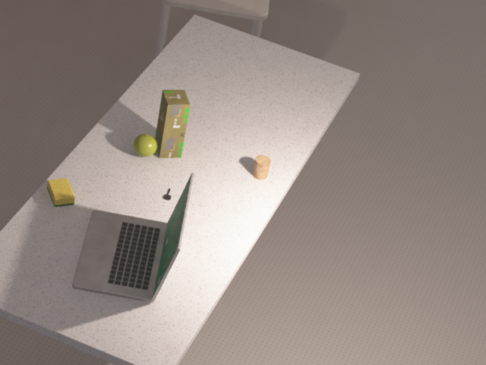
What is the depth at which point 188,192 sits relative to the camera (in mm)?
3748

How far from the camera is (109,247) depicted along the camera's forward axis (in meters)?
3.813

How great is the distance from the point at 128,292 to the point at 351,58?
2.714 m

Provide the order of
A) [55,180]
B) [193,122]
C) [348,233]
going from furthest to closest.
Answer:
[348,233] → [193,122] → [55,180]

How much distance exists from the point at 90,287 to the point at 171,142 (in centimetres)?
66.0

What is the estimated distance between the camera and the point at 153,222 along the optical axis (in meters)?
3.928

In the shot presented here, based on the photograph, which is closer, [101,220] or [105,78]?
[101,220]

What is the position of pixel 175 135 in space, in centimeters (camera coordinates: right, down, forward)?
(-20.8, -14.3, 414.4)

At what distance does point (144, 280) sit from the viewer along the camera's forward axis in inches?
146.80

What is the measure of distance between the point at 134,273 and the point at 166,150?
21.89 inches

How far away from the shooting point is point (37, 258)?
374.8 centimetres

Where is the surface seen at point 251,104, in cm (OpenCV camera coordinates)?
(2.9, -25.9, 449.6)

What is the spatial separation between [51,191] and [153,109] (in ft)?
1.898

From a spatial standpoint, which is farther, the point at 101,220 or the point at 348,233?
the point at 348,233

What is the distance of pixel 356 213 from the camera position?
5.257 metres

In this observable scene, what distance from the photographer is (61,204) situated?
3.932 meters

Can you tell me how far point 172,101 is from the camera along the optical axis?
407.9 centimetres

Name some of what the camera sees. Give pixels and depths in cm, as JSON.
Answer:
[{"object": "sponge", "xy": [61, 192], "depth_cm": 393.7}, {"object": "laptop", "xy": [130, 252], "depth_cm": 381.2}]
